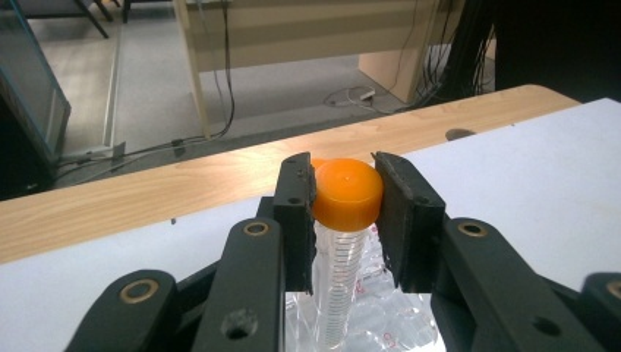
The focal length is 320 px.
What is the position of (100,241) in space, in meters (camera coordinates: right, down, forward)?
(-0.159, 0.050, 0.239)

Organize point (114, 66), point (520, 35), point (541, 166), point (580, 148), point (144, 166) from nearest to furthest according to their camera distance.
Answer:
point (541, 166) < point (580, 148) < point (520, 35) < point (144, 166) < point (114, 66)

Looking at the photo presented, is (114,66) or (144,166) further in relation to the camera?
(114,66)

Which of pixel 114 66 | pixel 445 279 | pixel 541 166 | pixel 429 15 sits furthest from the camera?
pixel 114 66

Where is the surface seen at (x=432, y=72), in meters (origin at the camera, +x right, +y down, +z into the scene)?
(0.672, -0.564, 1.734)

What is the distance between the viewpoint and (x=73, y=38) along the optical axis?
2.62 metres

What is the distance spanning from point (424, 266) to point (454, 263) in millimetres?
14

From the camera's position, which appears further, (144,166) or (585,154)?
(144,166)

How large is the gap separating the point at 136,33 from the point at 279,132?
6.961 feet

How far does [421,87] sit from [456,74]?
432 millimetres

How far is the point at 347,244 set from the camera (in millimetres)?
96

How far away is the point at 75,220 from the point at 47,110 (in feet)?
4.51

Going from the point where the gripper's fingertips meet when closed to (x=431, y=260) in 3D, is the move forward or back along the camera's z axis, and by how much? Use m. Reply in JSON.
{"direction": "back", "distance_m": 0.034}

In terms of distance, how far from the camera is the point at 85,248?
0.23m

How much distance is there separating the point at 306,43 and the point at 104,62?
1.69 metres

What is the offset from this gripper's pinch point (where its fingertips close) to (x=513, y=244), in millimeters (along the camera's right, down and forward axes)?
(151, 52, 138)

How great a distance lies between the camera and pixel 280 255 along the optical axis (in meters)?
0.06

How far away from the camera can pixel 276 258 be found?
0.06 metres

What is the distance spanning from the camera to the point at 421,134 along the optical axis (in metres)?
0.41

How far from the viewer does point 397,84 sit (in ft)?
6.13

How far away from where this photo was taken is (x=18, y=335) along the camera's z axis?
0.611 feet

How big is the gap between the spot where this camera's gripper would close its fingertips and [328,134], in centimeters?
29.4

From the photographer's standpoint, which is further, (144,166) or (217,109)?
(217,109)

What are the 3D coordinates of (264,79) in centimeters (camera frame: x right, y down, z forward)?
(-29.7, -62.6, 207.7)

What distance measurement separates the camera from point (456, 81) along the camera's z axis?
137.8 centimetres

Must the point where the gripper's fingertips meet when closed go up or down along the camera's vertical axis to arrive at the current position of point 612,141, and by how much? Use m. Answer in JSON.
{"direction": "up", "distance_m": 0.042}

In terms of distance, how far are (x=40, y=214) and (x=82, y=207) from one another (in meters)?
0.03
